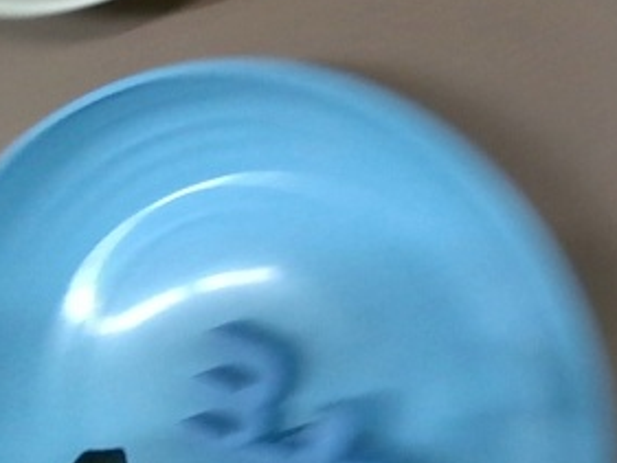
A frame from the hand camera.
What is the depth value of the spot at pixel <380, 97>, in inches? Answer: 9.3 inches
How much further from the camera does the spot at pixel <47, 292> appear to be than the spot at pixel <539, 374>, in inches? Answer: 2.3 inches
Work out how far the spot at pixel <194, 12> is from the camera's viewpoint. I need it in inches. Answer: 10.1 inches
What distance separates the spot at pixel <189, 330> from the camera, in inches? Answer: 10.1 inches
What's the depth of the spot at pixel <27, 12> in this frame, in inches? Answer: 9.9 inches
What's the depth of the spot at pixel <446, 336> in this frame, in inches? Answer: 8.9 inches
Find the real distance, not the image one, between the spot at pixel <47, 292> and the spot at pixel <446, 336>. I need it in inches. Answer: 4.8 inches
